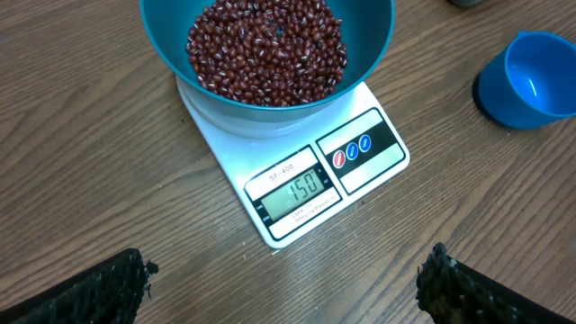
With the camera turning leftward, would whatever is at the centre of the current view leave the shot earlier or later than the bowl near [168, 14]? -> Earlier
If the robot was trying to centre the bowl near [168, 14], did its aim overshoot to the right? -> Yes
